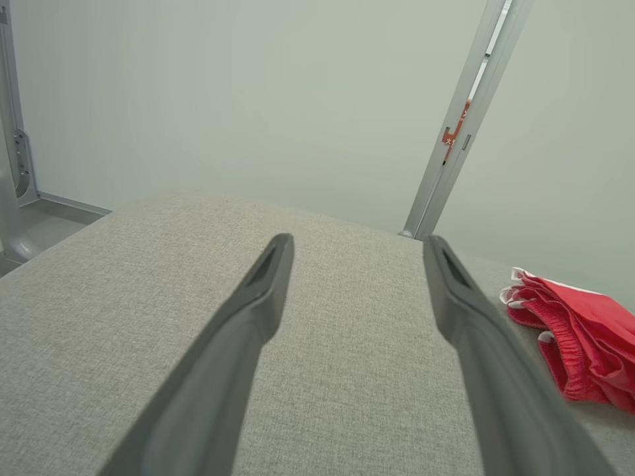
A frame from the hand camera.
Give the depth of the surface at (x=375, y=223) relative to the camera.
The estimated depth of the surface at (x=375, y=223) from the camera is 79.8 centimetres.

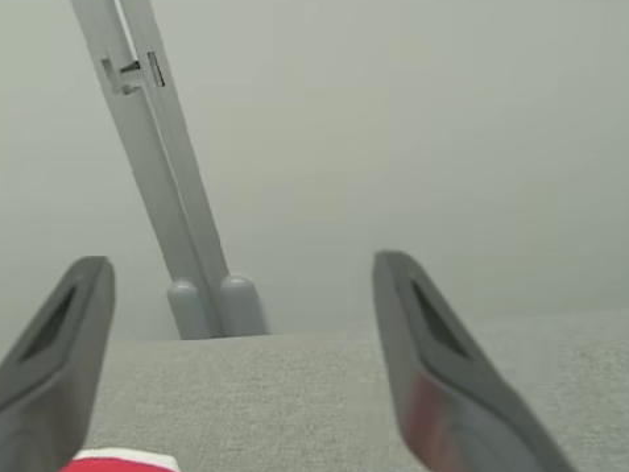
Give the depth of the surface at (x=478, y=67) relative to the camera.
The estimated depth of the surface at (x=478, y=67) from the camera is 58.7 centimetres.

